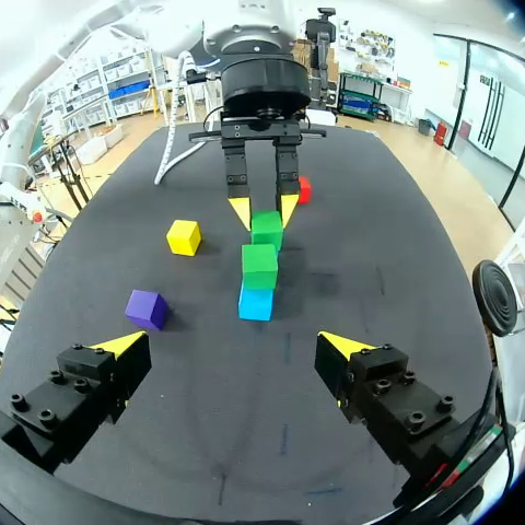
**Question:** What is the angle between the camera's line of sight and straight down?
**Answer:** 37 degrees

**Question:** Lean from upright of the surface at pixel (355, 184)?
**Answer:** 90 degrees

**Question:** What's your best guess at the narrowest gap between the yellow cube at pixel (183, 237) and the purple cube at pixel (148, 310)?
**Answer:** 72 mm

